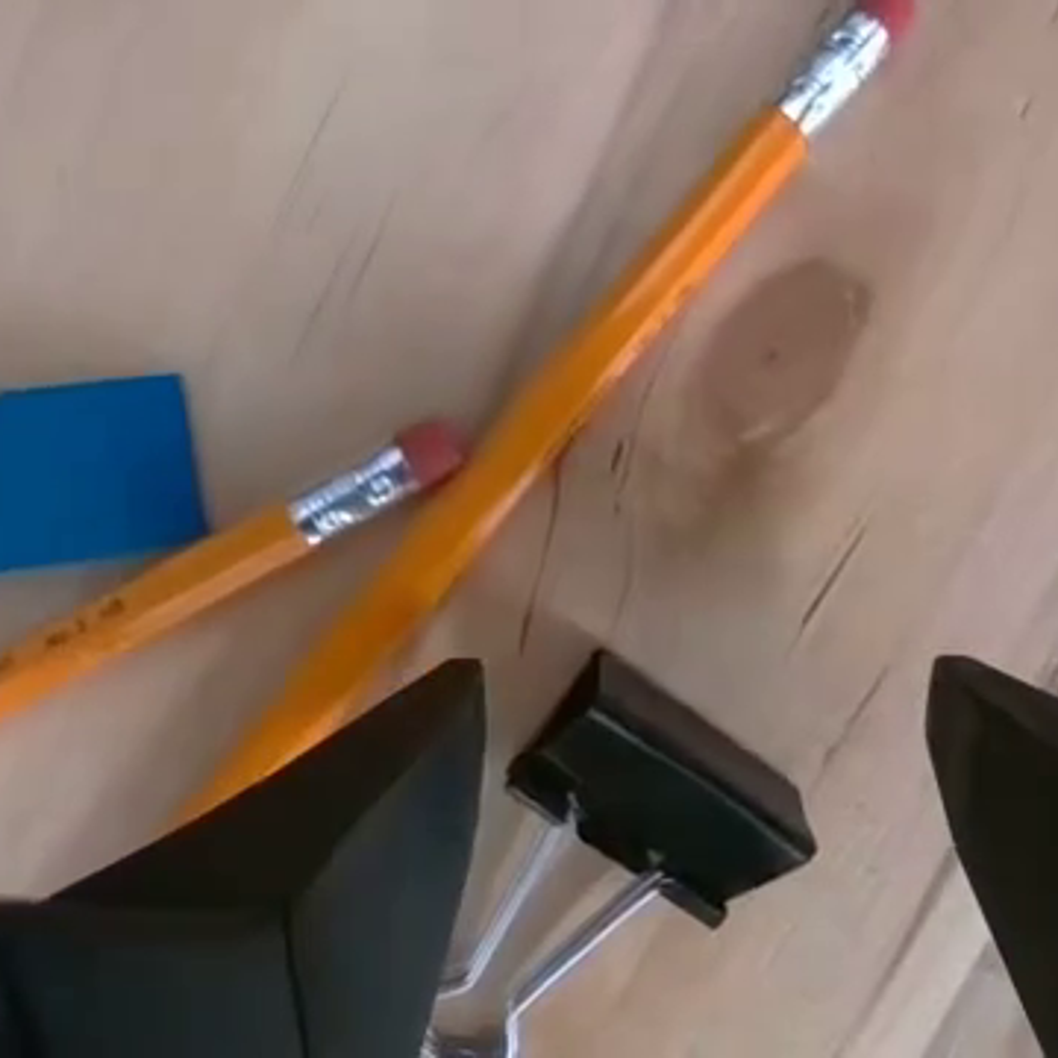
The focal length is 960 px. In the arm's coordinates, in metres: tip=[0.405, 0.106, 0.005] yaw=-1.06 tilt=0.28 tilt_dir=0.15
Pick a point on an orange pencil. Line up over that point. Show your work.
Orange pencil: pixel (454, 527)
Where the gripper would land: (709, 671)
Error right in the picture ~ -0.031 m
Error up in the picture ~ 0.018 m
Picture right, in the arm's axes = (cos(yaw), sin(yaw)) = (cos(-1.06), sin(-1.06)) = (0.489, -0.872)
Picture up, in the arm's axes = (-sin(yaw), cos(yaw)) = (0.872, 0.489)
Move = error right * picture right + error up * picture up = -0.031 * (0.489, -0.872) + 0.018 * (0.872, 0.489) = (0.001, 0.036) m
Goal = tip + move = (0.405, 0.106) + (0.001, 0.036) = (0.406, 0.142) m
Distance to move = sqrt(0.001**2 + 0.036**2) = 0.036 m
Lined up already (within 0.02 m)? 0.036 >= 0.02, so no
